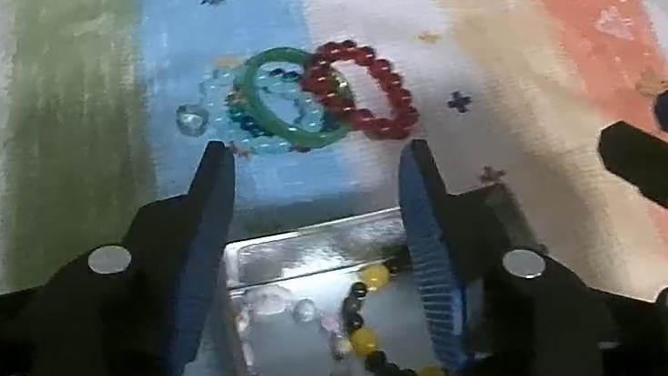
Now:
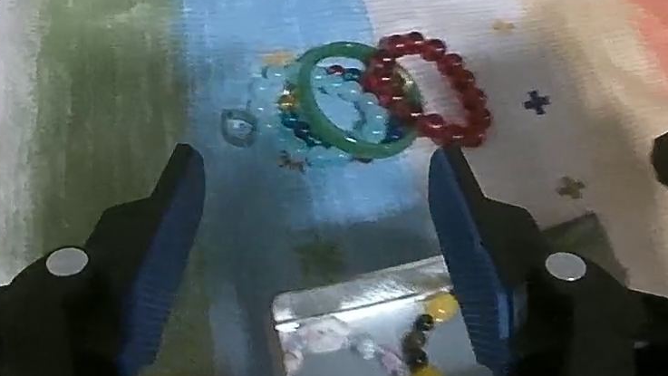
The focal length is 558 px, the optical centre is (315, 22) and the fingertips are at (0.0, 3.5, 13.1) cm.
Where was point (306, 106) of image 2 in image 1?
[251, 102]
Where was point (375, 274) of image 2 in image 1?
[313, 247]
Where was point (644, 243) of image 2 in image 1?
[564, 225]
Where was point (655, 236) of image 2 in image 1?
[575, 219]
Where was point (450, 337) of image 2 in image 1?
[383, 304]
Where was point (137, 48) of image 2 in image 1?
[102, 52]
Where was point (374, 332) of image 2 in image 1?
[314, 298]
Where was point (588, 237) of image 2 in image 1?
[510, 220]
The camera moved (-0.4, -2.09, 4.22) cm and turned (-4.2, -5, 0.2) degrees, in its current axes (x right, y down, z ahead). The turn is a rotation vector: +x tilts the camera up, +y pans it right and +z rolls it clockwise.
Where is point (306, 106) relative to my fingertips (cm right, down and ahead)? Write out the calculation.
Same point in image 1: (251, 102)
Lens distortion: small
With the camera's turn undone = (251, 102) rotated by (4.2, 5, -0.2) degrees = (300, 60)
Disparity in y = 60 - 106 = -46 px
Pixels from centre = 60 - 22 = 38 px
Depth = (focal length × move down - pixels from centre × move ahead) / disparity = (558 × (-2.09) - 38 × 4.22) / (-46) = (-1166.22 - 160.36) / (-46) = -1326.58 / (-46) = 28.8 cm
Right of the camera = (x - centre x) × depth / focal length = (306 - 315) × 28.8 / 558 = -0.5 cm
Down from the camera = (y - centre y) × depth / focal length = (106 - 22) × 28.8 / 558 = 4.3 cm
From the fingertips = (right, down, depth) - fingertips = (-0.5, 4.3, 28.8) - (0.0, 3.5, 13.1) = (-0.5, 0.8, 15.7) cm
Between the fingers? no
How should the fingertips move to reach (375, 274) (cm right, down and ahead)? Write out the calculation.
Same point in image 1: (313, 247)
Lens distortion: too large to triangulate
Estimated depth ≈ 19.6 cm
Right of the camera ≈ 2.3 cm
Down from the camera ≈ 9.6 cm
From the fingertips = (right, down, depth) - fingertips = (2.3, 9.6, 19.6) - (0.0, 3.5, 13.1) = (2.3, 6.1, 6.5) cm
Between the fingers? no
